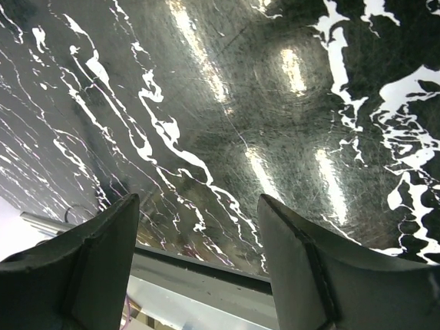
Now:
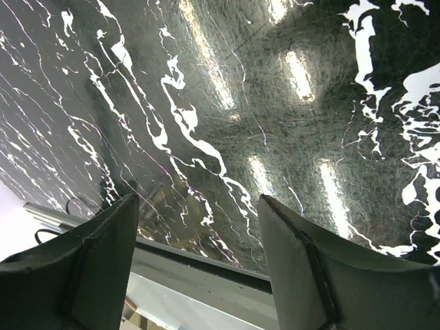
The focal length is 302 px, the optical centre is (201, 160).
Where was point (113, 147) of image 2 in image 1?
[99, 159]
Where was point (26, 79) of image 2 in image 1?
[6, 94]
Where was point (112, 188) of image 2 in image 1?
[104, 197]
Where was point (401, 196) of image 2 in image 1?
[387, 202]
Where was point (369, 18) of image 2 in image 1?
[340, 29]
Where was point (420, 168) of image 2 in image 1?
[403, 175]
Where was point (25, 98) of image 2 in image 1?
[8, 113]
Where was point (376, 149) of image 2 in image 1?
[358, 157]
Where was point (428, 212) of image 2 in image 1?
[414, 217]
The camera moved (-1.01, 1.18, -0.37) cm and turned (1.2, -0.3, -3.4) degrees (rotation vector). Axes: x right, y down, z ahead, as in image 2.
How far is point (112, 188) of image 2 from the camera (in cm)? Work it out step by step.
Match in image 1: (104, 197)
Lens distortion: small
With the camera's turn undone = (104, 197) rotated by (-1.2, 0.3, 3.4) degrees = (103, 198)
Disparity in y = 198 - 188 = 10 px
Pixels from centre = 198 - 160 = 38 px
Depth = (focal length × move down - pixels from centre × move ahead) / disparity = (302 × 1.18 - 38 × (-0.37)) / 10 = (356.36 - (-14.06)) / 10 = 370.42 / 10 = 37.0 cm
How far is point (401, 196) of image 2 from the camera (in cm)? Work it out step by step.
Match in image 1: (387, 202)
Lens distortion: small
With the camera's turn undone = (387, 202) rotated by (-1.2, 0.3, 3.4) degrees = (387, 220)
Disparity in y = 220 - 196 = 24 px
Pixels from centre = 220 - 160 = 60 px
Depth = (focal length × move down - pixels from centre × move ahead) / disparity = (302 × 1.18 - 60 × (-0.37)) / 24 = (356.36 - (-22.2)) / 24 = 378.56 / 24 = 15.8 cm
